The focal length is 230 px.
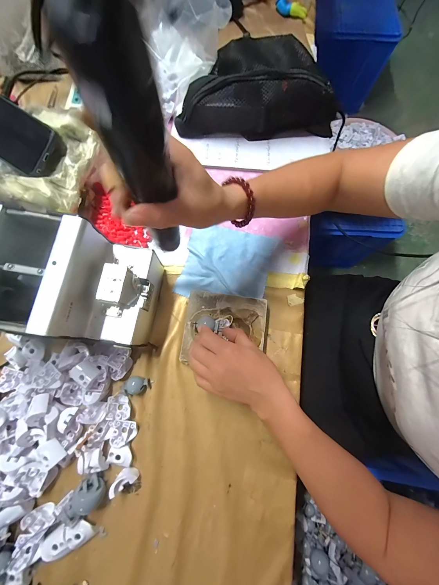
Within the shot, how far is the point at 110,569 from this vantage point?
29.9 centimetres

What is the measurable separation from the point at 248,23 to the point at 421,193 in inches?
24.44

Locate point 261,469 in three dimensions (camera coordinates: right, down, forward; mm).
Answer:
(58, 247, 326)

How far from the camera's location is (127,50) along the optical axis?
0.099 meters

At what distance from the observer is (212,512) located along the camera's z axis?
1.026 ft

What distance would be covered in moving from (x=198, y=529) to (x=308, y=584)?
39.8 centimetres

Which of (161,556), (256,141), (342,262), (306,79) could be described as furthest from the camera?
(342,262)

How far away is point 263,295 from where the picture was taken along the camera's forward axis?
0.372 m

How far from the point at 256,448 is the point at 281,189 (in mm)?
345

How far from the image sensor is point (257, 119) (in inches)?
15.81

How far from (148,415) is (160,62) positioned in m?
0.628

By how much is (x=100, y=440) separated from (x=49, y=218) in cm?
28.4

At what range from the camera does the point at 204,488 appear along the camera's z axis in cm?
31.7

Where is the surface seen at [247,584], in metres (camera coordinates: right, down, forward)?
(0.037, 0.380, 0.305)

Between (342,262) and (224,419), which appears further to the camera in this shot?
(342,262)

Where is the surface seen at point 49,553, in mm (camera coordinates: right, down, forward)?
(-211, 325, 291)

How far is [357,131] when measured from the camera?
77.1cm

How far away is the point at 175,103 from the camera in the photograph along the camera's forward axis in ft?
1.476

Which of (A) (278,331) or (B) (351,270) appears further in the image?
(B) (351,270)

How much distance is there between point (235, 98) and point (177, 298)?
340 millimetres

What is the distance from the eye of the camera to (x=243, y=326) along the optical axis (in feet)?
1.136

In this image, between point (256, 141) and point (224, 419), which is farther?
point (256, 141)

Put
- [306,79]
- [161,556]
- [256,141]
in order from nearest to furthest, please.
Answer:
[161,556] < [306,79] < [256,141]
